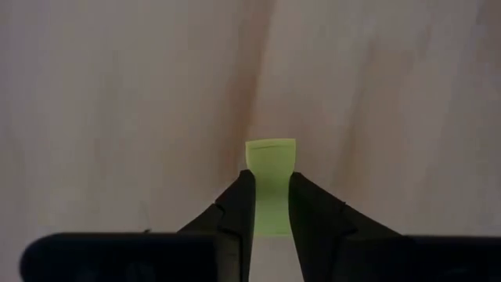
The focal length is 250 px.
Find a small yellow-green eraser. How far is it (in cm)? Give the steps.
Position in the image: (270, 153)
Endpoints: (270, 139), (270, 235)
Size in the image = 235 - 139 = 96 px
True size ≈ 4.4 cm
Depth = focal length × true size / size in the image = 250 × 4.4 / 96 = 11.5 cm
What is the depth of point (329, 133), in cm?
12.8
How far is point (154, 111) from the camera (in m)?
0.124
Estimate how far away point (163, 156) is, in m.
0.127
